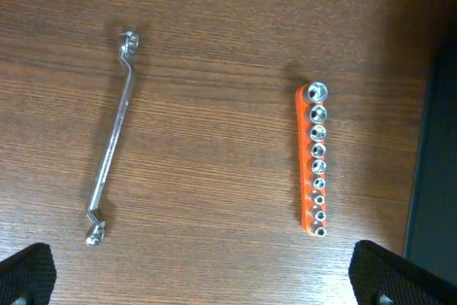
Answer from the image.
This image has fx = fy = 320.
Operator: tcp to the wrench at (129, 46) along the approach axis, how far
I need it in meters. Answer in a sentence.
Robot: In the pointing direction, the distance still to close between the jaws and the wrench at (129, 46) is 0.176 meters.
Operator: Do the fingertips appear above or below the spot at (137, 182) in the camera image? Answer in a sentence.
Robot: The fingertips appear below the spot at (137, 182) in the camera image.
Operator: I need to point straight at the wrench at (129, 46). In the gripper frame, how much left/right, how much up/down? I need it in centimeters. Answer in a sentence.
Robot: It's 5.6 centimeters left and 3.6 centimeters up in the gripper's frame.
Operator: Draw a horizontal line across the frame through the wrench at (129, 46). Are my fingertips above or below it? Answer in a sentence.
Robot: The fingertips appear below the wrench at (129, 46) in the frame.
